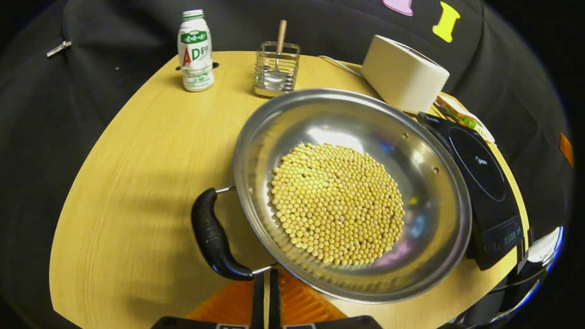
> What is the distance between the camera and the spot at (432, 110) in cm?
roughly 48.7 centimeters
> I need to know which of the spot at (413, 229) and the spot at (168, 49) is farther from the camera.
the spot at (168, 49)
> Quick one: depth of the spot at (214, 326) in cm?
roughly 5.7 centimeters
